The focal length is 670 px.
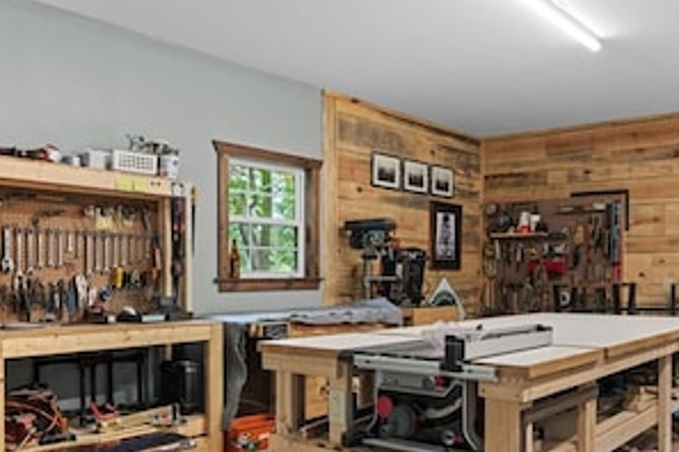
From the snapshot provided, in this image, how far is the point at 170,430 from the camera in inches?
154

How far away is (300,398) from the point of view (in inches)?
109

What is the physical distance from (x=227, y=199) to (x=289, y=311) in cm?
94

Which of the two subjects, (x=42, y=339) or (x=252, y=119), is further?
(x=252, y=119)

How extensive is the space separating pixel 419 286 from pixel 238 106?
212cm

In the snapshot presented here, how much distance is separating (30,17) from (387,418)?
3.11m

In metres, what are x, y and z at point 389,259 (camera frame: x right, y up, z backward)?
(0.45, -0.29, -5.61)

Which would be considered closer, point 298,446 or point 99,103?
point 298,446

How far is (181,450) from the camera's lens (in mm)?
3628

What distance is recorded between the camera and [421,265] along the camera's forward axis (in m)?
5.82

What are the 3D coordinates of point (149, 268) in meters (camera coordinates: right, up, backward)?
(-1.14, -0.28, -4.47)

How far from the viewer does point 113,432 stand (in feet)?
12.5

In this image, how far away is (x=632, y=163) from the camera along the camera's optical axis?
610 centimetres

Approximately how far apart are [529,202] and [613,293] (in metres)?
1.39

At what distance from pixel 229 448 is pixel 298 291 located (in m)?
1.58

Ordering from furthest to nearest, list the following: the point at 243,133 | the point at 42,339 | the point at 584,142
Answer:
the point at 584,142 → the point at 243,133 → the point at 42,339

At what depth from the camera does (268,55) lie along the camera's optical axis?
16.0 ft

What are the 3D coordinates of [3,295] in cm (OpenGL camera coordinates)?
(-175, -40, -398)

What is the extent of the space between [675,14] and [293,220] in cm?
317

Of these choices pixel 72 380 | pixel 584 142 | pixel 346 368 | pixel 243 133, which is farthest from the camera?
pixel 584 142

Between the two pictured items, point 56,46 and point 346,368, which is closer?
point 346,368

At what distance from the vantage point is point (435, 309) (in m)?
5.73

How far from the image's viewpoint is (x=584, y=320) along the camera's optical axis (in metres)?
3.78
